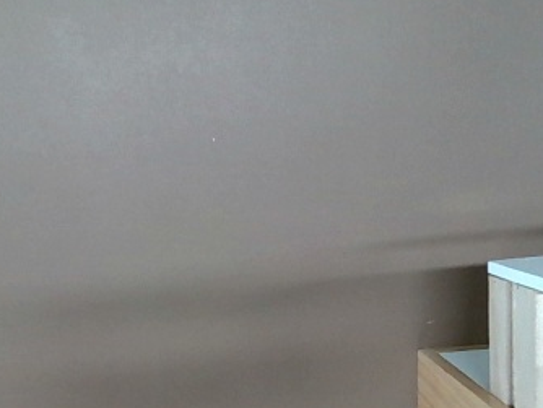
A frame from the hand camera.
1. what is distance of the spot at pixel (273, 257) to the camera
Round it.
about 56 cm
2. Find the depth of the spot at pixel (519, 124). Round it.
about 58 cm
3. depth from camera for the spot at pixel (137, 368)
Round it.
about 56 cm
